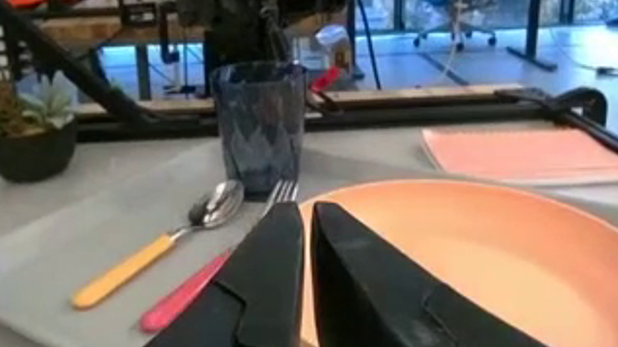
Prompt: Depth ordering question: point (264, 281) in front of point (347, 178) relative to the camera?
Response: Yes

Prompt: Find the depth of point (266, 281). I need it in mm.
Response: The camera is 76 millimeters from point (266, 281).

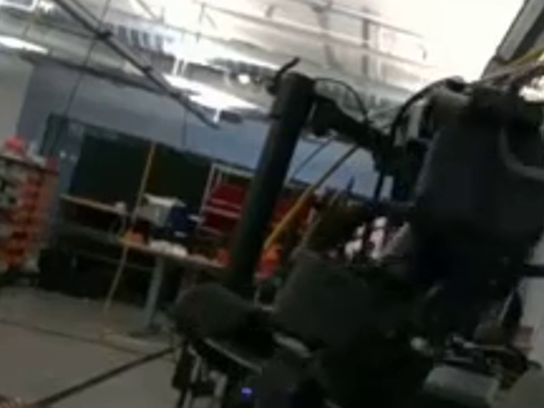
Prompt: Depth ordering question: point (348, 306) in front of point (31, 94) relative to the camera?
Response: Yes

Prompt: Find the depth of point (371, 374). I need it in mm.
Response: The camera is 378 millimeters from point (371, 374).

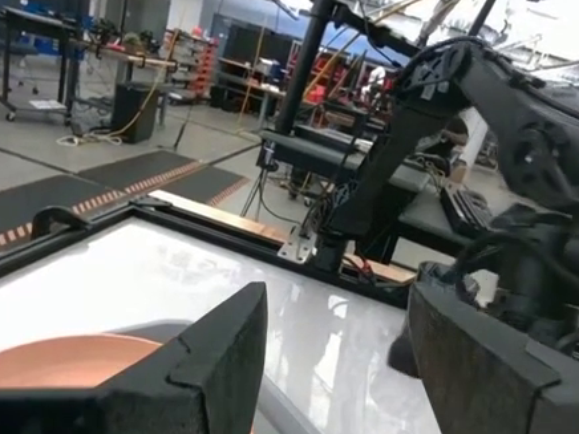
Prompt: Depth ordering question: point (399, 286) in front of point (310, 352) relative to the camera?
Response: No

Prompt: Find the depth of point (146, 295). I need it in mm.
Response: The camera is 624 millimeters from point (146, 295).

